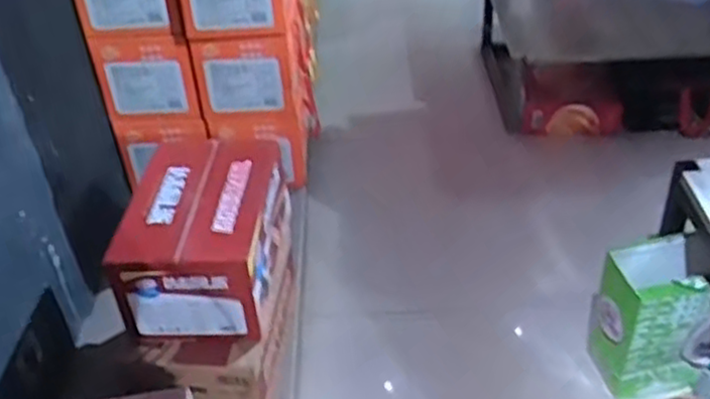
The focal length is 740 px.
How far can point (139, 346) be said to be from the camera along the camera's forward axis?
1460 mm

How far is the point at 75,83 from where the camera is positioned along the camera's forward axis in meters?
1.892

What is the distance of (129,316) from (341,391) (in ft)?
2.647

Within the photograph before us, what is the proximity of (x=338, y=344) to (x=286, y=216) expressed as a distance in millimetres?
506

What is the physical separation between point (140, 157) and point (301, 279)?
0.598 m

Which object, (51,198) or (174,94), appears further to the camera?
(174,94)

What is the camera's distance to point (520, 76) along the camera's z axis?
269.8 centimetres

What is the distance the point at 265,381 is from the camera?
1.530m

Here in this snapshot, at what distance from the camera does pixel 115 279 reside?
137.5 cm

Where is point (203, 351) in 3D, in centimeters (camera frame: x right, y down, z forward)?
(-29.6, 29.6, 144.7)

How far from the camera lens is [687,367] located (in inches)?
62.07

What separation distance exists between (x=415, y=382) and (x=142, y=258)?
0.959 metres

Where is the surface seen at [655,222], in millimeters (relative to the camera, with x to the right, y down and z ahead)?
(735, 56, 1815)

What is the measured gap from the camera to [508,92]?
2.817 m

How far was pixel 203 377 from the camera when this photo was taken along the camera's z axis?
56.90 inches

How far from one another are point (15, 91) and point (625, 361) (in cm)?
143.2

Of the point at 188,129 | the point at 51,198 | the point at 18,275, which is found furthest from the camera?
the point at 188,129

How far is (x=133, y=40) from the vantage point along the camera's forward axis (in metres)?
1.966

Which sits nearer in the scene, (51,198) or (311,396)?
(51,198)

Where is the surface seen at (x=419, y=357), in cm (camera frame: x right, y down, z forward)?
(17.5, 43.2, 202.8)

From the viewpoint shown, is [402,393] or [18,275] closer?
[18,275]

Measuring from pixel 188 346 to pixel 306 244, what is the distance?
0.716 meters

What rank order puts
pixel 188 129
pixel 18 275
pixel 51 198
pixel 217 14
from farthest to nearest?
pixel 188 129, pixel 217 14, pixel 51 198, pixel 18 275
